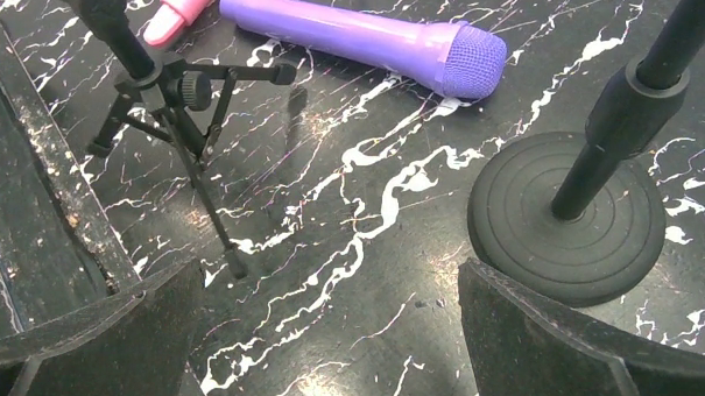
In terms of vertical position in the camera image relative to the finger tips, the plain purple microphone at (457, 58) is further up.
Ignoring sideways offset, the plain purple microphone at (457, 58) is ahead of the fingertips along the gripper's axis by 176 mm.
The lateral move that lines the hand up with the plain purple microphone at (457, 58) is 79 mm right.
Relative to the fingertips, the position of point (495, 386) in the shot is lower.
